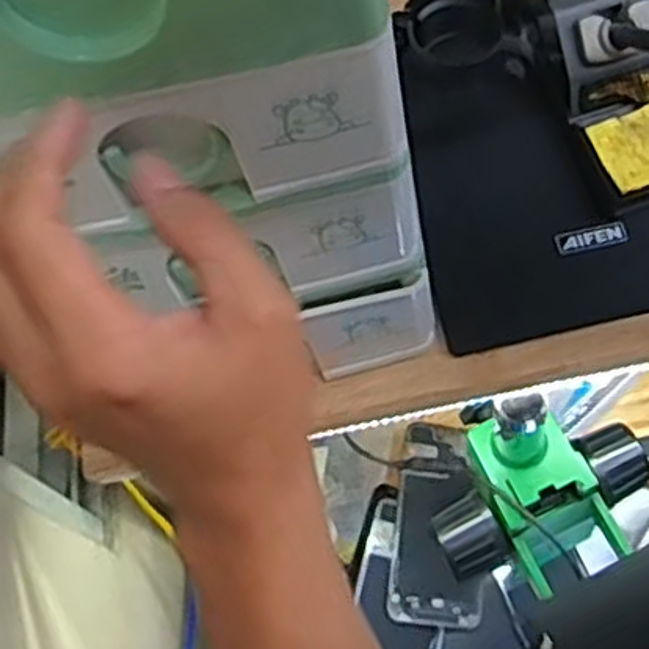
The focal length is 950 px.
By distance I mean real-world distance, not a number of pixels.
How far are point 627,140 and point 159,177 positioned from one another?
1.119 ft

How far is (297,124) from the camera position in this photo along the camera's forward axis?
0.356 m

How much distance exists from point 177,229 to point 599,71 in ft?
1.097

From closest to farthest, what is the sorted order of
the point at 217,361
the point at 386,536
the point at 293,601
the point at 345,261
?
1. the point at 217,361
2. the point at 293,601
3. the point at 345,261
4. the point at 386,536

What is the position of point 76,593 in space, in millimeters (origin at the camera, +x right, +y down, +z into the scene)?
(-152, 166, 636)

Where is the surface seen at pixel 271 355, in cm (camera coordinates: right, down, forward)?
(-1.6, 0.9, 30.4)

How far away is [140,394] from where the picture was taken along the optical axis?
0.277 metres

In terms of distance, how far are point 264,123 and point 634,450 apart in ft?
1.224

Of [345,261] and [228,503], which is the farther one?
[345,261]

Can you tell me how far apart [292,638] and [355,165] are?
0.592ft

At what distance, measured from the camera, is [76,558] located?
0.648 m

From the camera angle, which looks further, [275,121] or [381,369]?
[381,369]

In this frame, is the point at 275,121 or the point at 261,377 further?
the point at 275,121

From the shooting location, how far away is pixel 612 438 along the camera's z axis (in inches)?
24.60

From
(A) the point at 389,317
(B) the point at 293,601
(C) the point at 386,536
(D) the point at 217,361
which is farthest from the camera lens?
(C) the point at 386,536

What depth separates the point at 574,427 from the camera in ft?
2.557

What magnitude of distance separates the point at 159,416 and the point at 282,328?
4.6 cm

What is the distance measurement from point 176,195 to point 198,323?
0.138ft

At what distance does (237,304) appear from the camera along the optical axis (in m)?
0.296

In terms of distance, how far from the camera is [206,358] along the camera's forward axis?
0.948ft

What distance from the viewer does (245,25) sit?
33.8 cm

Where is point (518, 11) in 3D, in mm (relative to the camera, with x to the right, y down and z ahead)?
(125, -204, 600)

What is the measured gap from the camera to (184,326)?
0.288 m
